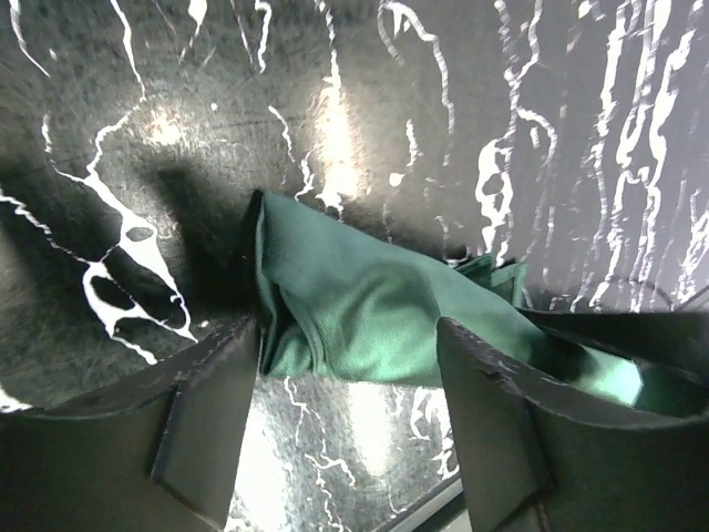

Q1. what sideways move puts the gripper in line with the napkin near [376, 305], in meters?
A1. Right by 0.009 m.

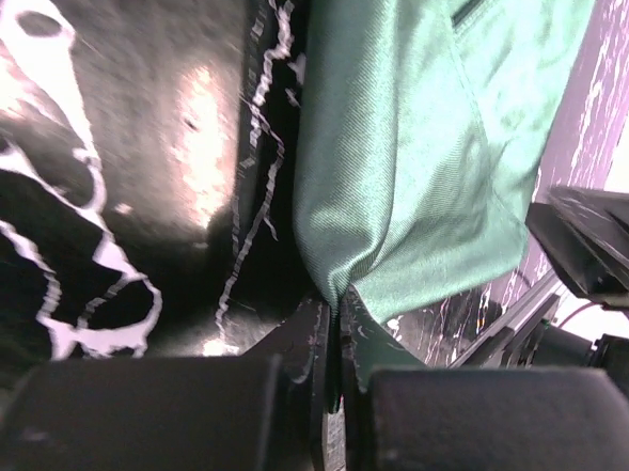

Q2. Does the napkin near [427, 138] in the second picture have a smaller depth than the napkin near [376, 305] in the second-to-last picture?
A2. No.

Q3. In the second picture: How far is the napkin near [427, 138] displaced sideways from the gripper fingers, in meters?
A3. Right by 0.038 m.

